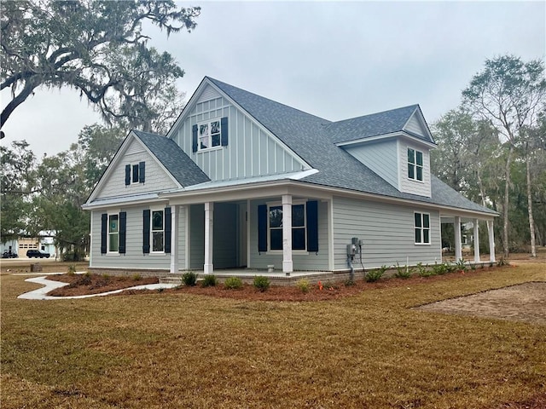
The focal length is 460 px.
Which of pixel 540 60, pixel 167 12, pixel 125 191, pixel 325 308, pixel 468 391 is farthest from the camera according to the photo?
pixel 540 60

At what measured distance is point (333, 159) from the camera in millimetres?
16281

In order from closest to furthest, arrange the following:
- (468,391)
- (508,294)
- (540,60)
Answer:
(468,391)
(508,294)
(540,60)

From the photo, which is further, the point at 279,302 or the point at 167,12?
the point at 167,12

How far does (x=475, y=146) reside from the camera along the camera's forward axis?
38094 millimetres

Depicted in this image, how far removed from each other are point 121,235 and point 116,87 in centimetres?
1149

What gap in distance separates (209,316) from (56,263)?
109 feet

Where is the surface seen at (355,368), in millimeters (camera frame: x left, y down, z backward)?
(-907, 1810, -5082)

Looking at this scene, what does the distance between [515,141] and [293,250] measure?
28769 millimetres

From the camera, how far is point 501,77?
34594 mm

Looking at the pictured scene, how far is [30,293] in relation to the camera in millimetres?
13438

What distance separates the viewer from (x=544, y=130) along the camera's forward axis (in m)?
35.3

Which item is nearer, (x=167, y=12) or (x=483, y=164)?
(x=167, y=12)

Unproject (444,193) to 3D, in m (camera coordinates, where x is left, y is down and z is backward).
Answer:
(-8.15, -0.51, -21.88)

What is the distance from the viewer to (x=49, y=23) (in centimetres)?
2180

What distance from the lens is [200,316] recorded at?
27.0 feet

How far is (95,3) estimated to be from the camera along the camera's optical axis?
928 inches

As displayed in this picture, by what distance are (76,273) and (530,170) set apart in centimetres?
3440

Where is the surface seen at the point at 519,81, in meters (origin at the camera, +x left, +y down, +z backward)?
(-18.21, -9.12, -34.12)

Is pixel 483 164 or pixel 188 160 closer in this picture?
pixel 188 160

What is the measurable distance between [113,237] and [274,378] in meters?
15.2

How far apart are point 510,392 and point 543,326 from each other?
343cm

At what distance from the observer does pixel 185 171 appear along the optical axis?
16.5 meters
